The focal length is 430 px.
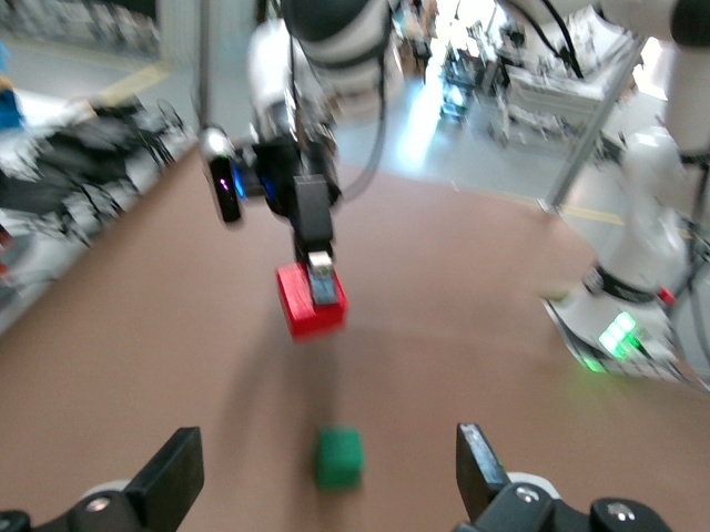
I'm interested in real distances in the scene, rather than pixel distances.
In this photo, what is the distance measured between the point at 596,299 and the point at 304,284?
687 mm

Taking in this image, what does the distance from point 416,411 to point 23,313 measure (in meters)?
0.606

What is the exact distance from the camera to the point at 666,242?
2.534ft

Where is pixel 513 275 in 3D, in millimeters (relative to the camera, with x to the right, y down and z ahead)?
(384, 11, 1067)

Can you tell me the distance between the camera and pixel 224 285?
2.600ft

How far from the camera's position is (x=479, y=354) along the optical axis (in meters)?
0.788

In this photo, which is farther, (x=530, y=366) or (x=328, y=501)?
(x=530, y=366)

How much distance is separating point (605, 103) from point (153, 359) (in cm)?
151.0

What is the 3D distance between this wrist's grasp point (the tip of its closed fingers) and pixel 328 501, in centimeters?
39.9

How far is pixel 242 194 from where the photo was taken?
18.93 inches

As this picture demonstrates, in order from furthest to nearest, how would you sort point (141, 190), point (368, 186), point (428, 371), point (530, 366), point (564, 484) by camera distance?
point (368, 186), point (141, 190), point (530, 366), point (428, 371), point (564, 484)

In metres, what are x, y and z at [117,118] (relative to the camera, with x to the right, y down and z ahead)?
(-0.672, -0.426, 1.186)

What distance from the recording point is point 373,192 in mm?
1315

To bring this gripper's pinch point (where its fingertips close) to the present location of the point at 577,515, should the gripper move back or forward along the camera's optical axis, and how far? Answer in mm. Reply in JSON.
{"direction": "back", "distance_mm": 61}

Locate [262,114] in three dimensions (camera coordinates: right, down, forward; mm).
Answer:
(-113, -184, 503)

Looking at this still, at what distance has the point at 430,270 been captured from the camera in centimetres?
99.6

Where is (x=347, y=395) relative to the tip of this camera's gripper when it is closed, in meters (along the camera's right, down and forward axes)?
(-0.006, 0.124, 0.478)

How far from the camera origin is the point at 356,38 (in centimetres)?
46.1

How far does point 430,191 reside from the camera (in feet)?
4.697

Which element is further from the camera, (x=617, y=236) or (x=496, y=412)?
(x=617, y=236)

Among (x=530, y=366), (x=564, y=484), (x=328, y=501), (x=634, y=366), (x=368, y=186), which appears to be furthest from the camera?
(x=368, y=186)

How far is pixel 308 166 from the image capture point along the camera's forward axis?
46.0 centimetres

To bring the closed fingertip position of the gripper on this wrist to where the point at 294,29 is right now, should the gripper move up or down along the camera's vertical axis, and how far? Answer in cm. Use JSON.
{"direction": "up", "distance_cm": 32.6}

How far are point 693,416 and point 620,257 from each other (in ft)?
1.017

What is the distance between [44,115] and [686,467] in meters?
1.737

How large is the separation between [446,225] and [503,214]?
278 mm

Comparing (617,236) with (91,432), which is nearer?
(91,432)
